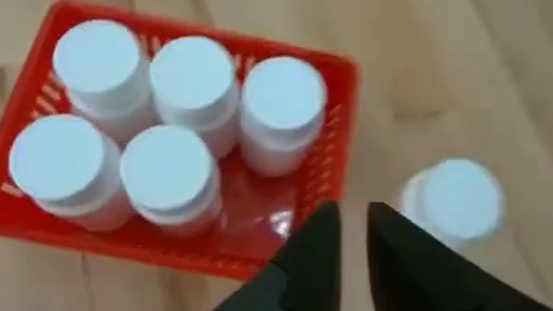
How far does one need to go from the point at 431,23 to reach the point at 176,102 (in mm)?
195

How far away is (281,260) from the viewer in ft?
0.248

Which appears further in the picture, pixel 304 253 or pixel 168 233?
pixel 168 233

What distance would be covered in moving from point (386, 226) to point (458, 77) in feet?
0.772

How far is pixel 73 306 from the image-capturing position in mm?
240

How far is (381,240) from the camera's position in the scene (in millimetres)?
85

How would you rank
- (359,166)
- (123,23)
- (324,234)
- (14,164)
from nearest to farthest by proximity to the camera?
(324,234) → (14,164) → (123,23) → (359,166)

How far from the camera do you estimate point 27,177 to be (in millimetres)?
184

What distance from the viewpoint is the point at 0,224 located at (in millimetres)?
196

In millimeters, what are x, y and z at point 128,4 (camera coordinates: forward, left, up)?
(294, 92, 95)

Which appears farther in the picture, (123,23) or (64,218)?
(123,23)

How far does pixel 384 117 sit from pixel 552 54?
5.30 inches

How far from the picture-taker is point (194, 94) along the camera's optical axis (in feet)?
0.649

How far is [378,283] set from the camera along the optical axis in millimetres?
88

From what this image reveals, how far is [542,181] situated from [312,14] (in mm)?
180

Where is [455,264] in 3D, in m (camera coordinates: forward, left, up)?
(0.071, -0.028, -0.017)

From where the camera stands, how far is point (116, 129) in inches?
8.61

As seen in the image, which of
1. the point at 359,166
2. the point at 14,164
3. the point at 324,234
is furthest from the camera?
the point at 359,166

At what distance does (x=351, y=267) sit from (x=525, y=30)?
207 mm

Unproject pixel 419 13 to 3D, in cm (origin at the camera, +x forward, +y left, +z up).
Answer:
(30.6, -9.8, 9.7)

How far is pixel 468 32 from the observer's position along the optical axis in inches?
11.97

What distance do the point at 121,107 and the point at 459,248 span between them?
16.1cm
